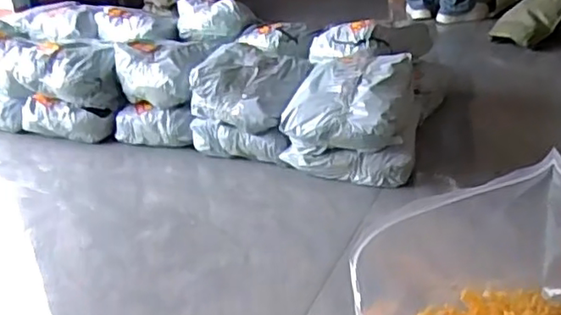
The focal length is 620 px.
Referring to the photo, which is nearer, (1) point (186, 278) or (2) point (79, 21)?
(1) point (186, 278)

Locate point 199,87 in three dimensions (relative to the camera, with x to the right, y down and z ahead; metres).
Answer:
(-0.222, -0.192, 1.707)

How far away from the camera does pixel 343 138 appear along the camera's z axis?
1565 mm

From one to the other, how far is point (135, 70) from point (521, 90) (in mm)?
1542

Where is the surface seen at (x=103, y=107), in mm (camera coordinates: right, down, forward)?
(-532, -149, 1871)

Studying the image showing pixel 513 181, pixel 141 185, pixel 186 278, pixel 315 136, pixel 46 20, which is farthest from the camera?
pixel 46 20

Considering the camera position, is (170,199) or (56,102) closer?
(170,199)

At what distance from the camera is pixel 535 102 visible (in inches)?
97.45

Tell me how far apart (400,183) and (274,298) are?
0.531 m

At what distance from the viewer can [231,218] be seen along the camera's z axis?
5.205 ft

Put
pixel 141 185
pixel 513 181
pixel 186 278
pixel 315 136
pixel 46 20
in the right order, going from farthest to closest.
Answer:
pixel 46 20 > pixel 141 185 > pixel 315 136 > pixel 186 278 > pixel 513 181

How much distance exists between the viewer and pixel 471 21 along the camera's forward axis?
279.6 centimetres

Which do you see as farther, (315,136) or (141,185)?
(141,185)

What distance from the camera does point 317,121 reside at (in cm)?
157.6

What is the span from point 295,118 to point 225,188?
28.2cm

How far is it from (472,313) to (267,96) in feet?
3.742

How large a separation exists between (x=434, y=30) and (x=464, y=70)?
0.228 m

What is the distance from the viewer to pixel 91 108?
1.863 metres

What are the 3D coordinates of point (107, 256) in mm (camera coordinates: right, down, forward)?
(-384, 221, 1377)

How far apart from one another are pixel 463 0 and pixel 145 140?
1637mm

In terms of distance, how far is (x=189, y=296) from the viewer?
1286 mm

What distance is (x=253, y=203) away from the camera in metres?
1.627

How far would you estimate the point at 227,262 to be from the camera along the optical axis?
1390 millimetres
